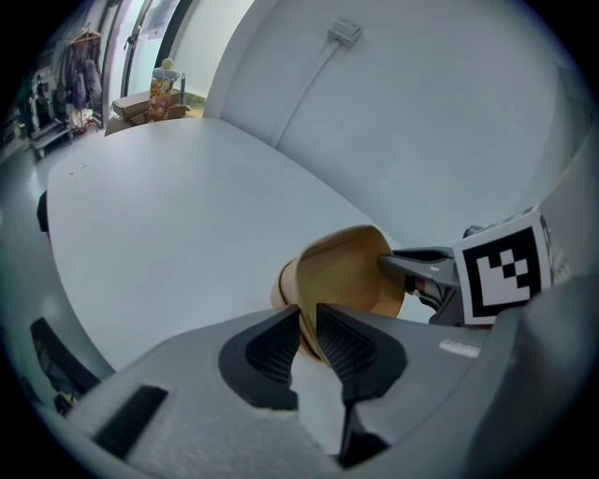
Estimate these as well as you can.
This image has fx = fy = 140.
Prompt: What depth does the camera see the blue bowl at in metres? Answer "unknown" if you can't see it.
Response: unknown

Prompt: Locate the inner bowl and estimate the distance from the camera (metres). Answer "unknown" if you can't see it.
Response: x=345, y=276, 0.166 metres

Prompt: Estimate depth: the point at x=239, y=120. Report lengths in metres.
Response: About 0.449 metres.

Prompt: How far does the point at x=332, y=207 lie from the point of view of this shot in metres?
Response: About 0.412 metres.

